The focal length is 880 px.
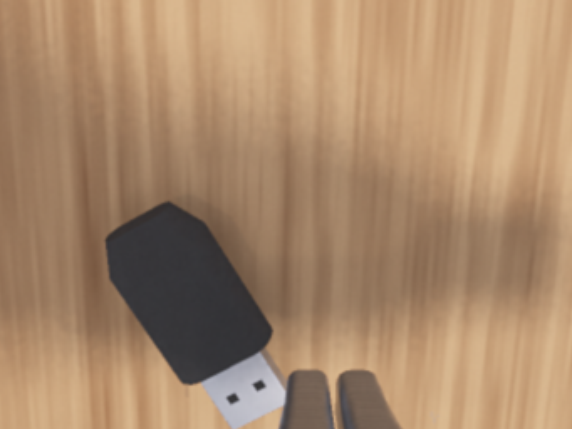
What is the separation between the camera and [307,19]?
13.6 centimetres

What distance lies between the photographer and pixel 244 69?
0.139m

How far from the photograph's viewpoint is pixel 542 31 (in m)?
0.138

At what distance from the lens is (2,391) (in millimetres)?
159

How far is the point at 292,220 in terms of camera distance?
148 millimetres

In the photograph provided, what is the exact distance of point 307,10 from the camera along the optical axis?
0.136 meters

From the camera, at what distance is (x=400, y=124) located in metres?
0.143

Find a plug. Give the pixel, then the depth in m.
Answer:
(197, 310), 0.144 m

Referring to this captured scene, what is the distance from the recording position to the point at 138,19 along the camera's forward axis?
13.5 centimetres
